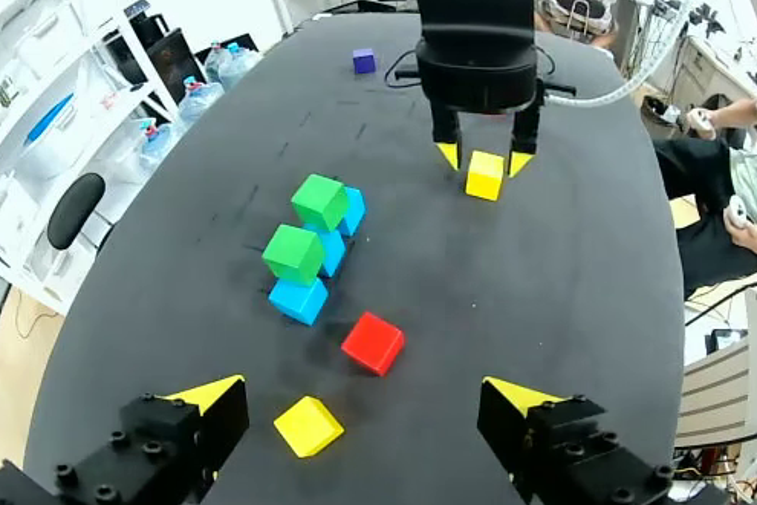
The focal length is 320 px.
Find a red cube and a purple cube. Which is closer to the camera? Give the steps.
Red cube: at (373, 343), depth ≈ 20.4 cm
Purple cube: at (363, 61), depth ≈ 40.7 cm
Comparison: 20.4 < 40.7
Closer to the camera: red cube
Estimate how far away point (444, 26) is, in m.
0.14
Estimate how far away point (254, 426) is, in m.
0.21
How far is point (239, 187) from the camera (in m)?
0.34
